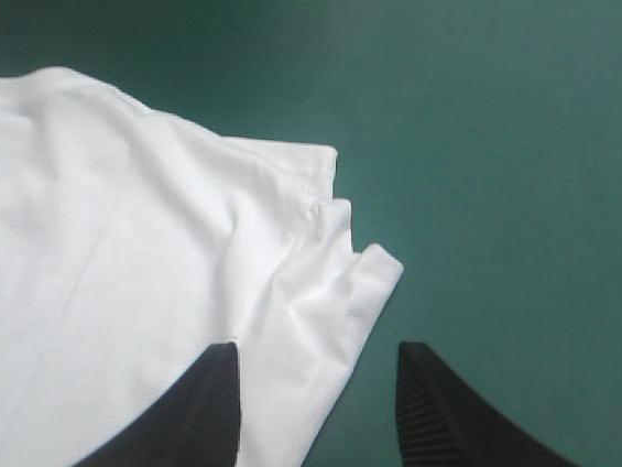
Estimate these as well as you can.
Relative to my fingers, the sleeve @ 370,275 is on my right.
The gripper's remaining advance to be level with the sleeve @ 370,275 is 20.0 centimetres.
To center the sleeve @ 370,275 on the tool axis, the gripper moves 3.6 centimetres right and 6.6 centimetres down.
